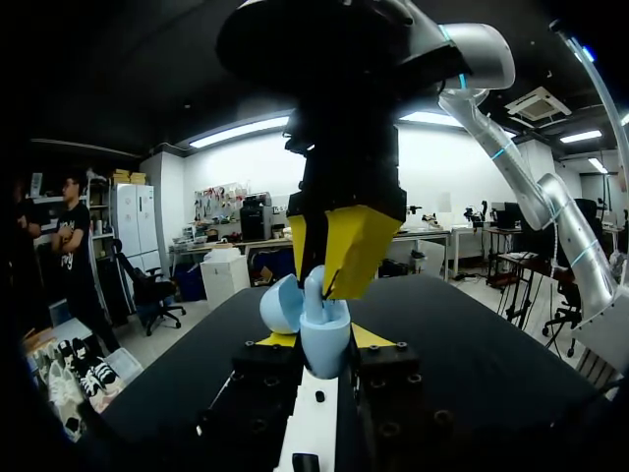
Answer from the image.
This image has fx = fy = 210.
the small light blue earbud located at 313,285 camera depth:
9.8 centimetres
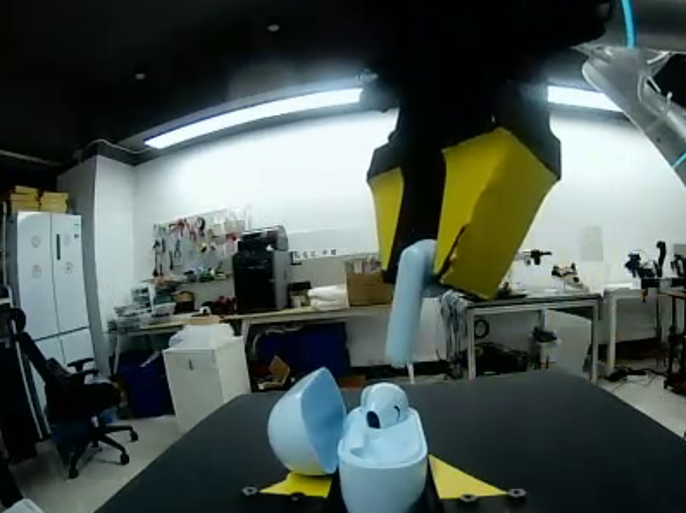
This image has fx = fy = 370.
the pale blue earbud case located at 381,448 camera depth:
8.1 centimetres
